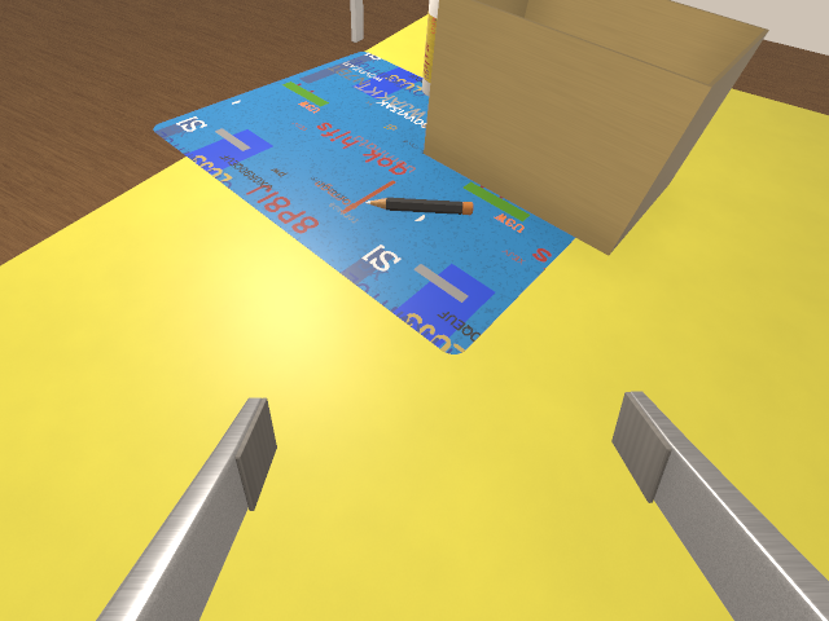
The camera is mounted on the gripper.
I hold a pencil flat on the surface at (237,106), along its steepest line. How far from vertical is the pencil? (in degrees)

90

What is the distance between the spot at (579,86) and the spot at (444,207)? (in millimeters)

129

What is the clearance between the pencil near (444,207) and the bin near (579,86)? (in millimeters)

36

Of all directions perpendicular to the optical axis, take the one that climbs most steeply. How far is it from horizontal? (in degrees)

38

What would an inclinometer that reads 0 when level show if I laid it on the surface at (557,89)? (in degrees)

90

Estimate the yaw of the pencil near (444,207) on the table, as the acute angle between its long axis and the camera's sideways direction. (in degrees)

0

